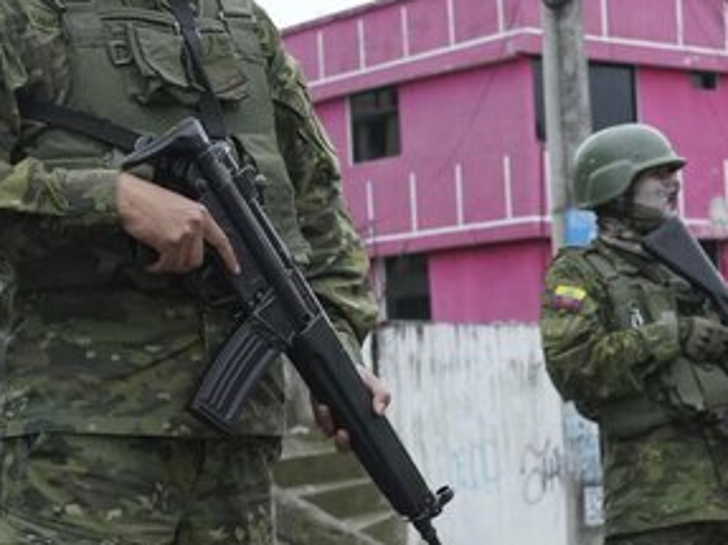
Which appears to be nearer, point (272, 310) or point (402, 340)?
point (272, 310)

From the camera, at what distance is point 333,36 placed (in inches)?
1024

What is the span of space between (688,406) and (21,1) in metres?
2.38

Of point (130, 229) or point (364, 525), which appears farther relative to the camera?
point (364, 525)

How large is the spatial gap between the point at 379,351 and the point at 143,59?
8.67 meters

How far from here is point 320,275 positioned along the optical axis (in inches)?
123

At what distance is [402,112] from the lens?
81.7 ft

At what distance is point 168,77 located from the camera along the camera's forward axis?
2.88 meters

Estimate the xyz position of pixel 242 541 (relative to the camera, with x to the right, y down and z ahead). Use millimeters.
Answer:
(-203, 456, 2833)

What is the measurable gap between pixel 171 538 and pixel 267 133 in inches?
30.3

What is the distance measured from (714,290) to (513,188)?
18.1 meters

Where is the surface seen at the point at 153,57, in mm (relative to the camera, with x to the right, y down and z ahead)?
(-353, -367, 2875)

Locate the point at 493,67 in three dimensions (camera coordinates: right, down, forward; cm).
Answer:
(182, -289, 2309)

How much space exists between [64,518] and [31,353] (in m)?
0.28

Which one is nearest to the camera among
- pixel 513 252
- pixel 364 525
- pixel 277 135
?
pixel 277 135

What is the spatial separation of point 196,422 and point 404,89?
2225 cm

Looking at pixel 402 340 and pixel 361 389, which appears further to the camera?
pixel 402 340

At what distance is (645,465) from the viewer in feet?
14.8

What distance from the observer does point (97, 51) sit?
285cm

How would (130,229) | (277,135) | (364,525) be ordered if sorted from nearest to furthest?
1. (130,229)
2. (277,135)
3. (364,525)

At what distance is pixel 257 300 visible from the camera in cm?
281

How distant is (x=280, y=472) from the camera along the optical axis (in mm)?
11507

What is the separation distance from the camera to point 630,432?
15.1 feet
